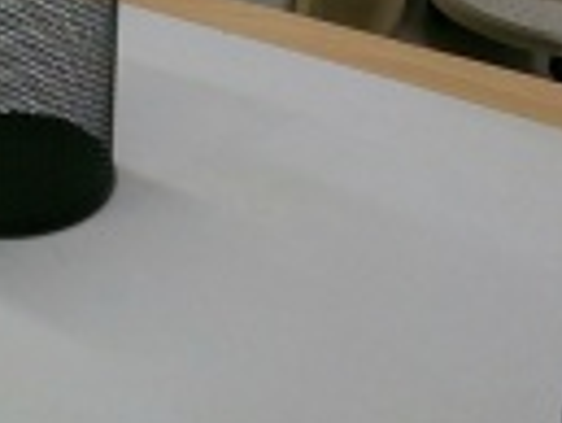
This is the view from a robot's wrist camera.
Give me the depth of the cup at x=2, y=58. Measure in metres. Around 0.282 meters.
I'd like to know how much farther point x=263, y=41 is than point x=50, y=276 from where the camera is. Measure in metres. Around 0.180 meters.
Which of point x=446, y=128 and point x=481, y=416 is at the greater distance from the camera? Point x=446, y=128.
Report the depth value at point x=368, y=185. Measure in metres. Around 0.380 meters.
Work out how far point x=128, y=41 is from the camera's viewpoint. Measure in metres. Around 0.467 meters.
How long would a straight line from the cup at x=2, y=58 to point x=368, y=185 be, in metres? Around 0.157 meters.
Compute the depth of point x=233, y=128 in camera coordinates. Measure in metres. Around 0.405 meters.
